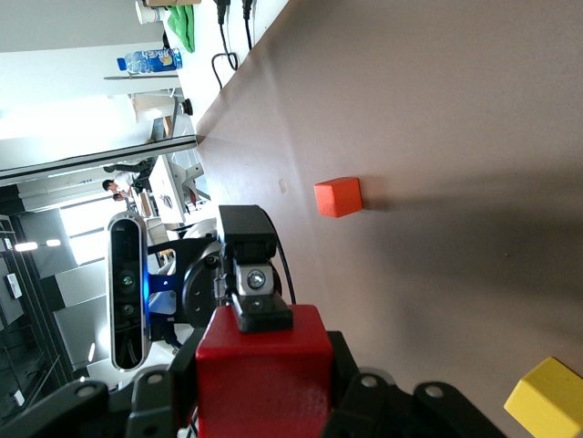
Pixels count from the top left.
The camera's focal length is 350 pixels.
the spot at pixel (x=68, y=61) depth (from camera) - 2.173 m
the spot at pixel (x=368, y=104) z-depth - 0.450 m
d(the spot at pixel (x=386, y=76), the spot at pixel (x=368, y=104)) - 0.048 m
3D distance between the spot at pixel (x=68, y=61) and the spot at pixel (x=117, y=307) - 2.521 m
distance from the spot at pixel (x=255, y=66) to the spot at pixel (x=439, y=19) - 0.450 m
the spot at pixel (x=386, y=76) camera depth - 0.409 m
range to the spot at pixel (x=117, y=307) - 0.265 m
